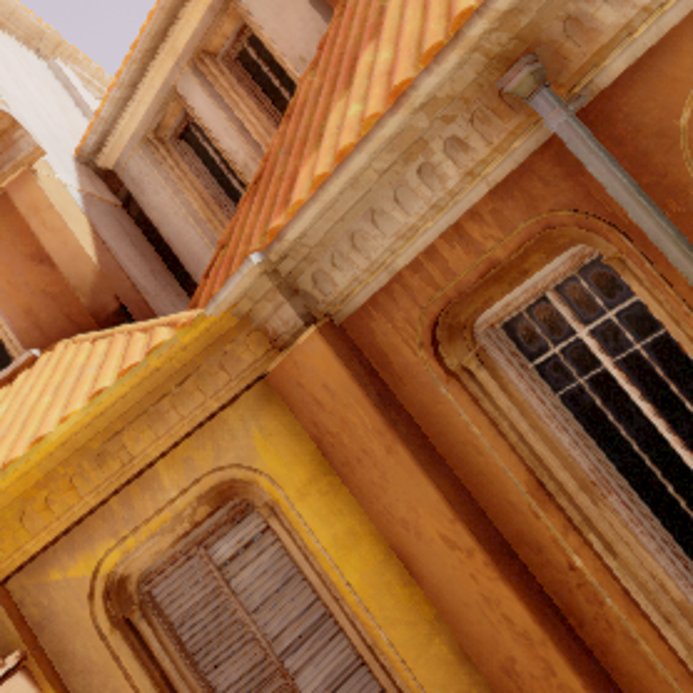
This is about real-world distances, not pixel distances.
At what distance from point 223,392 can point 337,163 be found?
226cm

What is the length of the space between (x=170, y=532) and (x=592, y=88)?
455 centimetres

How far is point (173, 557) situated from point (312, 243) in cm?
289

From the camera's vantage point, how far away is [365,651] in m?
6.43

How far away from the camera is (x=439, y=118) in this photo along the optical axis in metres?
4.52

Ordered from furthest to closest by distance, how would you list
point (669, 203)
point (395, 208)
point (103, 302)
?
point (103, 302)
point (395, 208)
point (669, 203)

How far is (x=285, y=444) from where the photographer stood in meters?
6.30

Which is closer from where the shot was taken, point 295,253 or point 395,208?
point 395,208

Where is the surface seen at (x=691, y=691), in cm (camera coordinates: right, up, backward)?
(211, -204, -550)

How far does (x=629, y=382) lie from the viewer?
17.2 feet

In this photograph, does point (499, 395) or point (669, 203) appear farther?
point (499, 395)

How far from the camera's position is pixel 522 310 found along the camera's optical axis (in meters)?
5.48

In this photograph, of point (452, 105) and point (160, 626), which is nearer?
point (452, 105)

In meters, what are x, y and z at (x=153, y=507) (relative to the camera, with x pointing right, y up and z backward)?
(-1.49, -1.17, -6.41)

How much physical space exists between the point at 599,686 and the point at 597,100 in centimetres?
379

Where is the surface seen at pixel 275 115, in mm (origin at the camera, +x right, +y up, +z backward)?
(-886, 2881, -9532)

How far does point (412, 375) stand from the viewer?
5.71 m

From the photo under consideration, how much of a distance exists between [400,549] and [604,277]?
251 cm

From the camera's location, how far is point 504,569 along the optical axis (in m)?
5.72

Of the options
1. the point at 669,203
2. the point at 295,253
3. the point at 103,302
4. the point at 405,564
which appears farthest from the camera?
the point at 103,302

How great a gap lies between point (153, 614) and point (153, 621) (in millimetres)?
52

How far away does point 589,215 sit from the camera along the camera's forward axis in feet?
14.5

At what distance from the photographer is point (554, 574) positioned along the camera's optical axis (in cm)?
573
